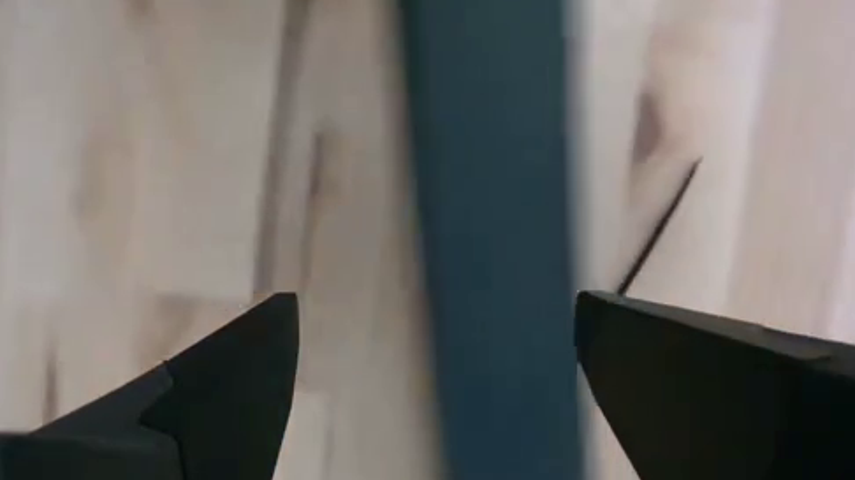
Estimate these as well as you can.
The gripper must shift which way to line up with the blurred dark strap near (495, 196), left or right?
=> right
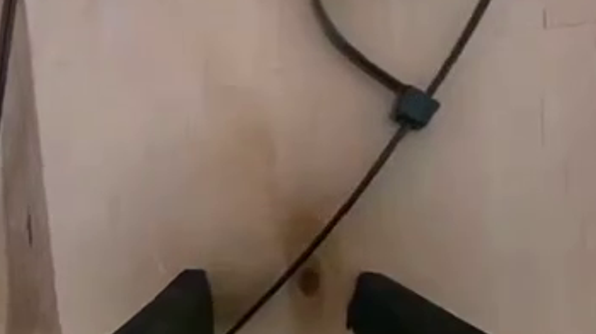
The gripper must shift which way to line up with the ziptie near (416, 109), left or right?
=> right
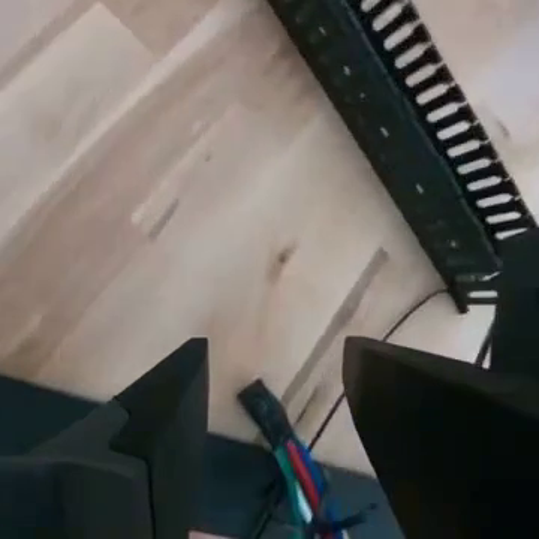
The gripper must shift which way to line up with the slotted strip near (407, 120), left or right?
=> right
